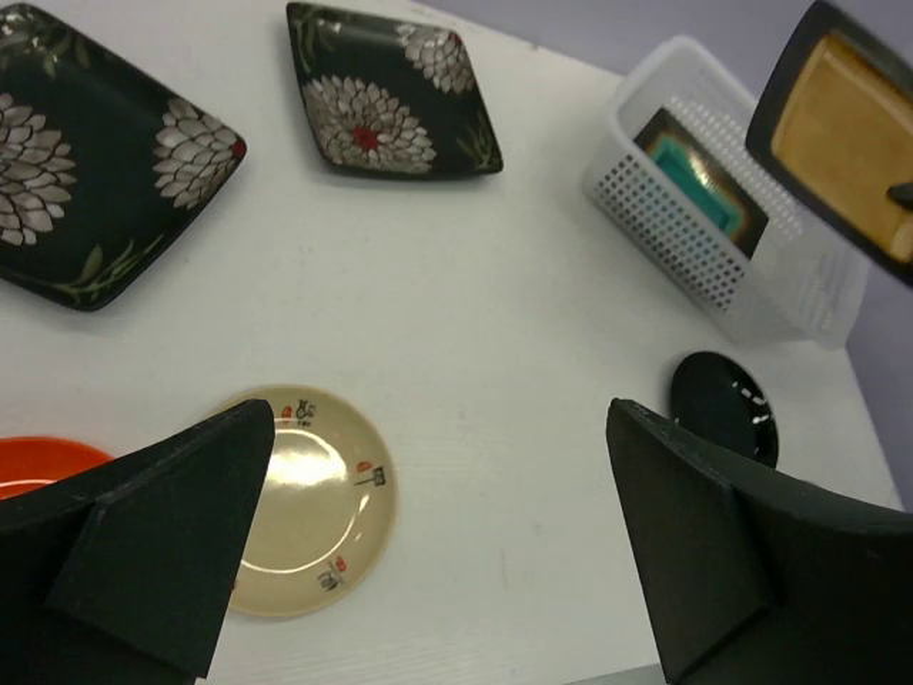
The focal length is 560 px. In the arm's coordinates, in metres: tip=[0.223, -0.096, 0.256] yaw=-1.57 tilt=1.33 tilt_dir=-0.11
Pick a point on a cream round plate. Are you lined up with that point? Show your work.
Cream round plate: pixel (324, 520)
Going straight down, the gripper lands at: (289, 521)
Offset right in the picture ≈ 0.023 m
Offset up in the picture ≈ 0.002 m
Picture right, in the arm's axes = (cos(yaw), sin(yaw)) = (cos(-1.57), sin(-1.57)) = (0.001, -1.000)
Picture up, in the arm's axes = (-sin(yaw), cos(yaw)) = (1.000, 0.001)
Move = offset right × picture right + offset up × picture up = 0.023 × (0.001, -1.000) + 0.002 × (1.000, 0.001) = (0.002, -0.023) m
New position = tip + move = (0.223, -0.096) + (0.002, -0.023) = (0.225, -0.119) m
Length of the move = √(0.002² + (-0.023)²) = 0.023 m
Lined up (within 0.02 m)? 0.023 ≥ 0.02, so no
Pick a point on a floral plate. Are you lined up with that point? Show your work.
Floral plate: pixel (111, 163)
Going straight down, the gripper lands at: (289, 521)
Offset right in the picture ≈ -0.158 m
Offset up in the picture ≈ 0.242 m
Picture right, in the arm's axes = (cos(yaw), sin(yaw)) = (cos(-1.57), sin(-1.57)) = (0.001, -1.000)
Picture up, in the arm's axes = (-sin(yaw), cos(yaw)) = (1.000, 0.001)
Move = offset right × picture right + offset up × picture up = -0.158 × (0.001, -1.000) + 0.242 × (1.000, 0.001) = (0.242, 0.158) m
New position = tip + move = (0.223, -0.096) + (0.242, 0.158) = (0.465, 0.062) m
Length of the move = √(0.242² + 0.158²) = 0.289 m
Lined up (within 0.02 m)? 0.289 ≥ 0.02, so no
